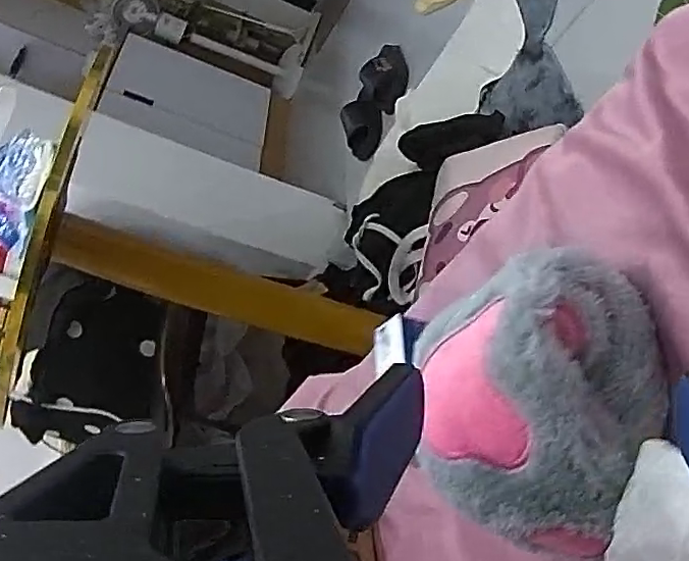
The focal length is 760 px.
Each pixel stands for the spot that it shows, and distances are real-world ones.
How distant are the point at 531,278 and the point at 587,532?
0.08m

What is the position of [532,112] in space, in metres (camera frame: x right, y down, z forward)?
(0.309, -0.280, 1.217)

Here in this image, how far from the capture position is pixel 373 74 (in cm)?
183.8

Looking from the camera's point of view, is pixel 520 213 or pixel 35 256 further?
pixel 35 256

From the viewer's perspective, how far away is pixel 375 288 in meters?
1.33

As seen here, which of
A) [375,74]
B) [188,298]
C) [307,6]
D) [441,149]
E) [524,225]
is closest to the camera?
[524,225]

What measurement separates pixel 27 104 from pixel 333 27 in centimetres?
140.2

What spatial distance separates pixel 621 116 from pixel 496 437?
140mm

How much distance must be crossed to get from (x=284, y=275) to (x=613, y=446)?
1.59m

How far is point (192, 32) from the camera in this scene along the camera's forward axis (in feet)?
9.55

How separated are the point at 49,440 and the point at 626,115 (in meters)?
1.64

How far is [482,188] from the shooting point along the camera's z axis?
1122 mm

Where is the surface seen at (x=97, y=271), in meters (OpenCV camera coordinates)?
(-0.359, -0.006, 1.056)

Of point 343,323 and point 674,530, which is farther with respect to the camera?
point 343,323

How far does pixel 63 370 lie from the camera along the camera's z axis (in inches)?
55.32

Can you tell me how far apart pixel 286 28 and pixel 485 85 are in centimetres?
183.2

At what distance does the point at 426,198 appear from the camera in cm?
130.1

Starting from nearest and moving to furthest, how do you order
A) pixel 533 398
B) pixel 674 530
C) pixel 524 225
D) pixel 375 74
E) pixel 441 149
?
pixel 674 530
pixel 533 398
pixel 524 225
pixel 441 149
pixel 375 74

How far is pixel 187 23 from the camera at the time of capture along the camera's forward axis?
2.89m

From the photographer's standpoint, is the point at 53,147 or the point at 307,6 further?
the point at 307,6

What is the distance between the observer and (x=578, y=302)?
0.21 m

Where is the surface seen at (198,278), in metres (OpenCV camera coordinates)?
(-0.217, 0.001, 1.108)

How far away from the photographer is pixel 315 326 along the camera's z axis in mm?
1183
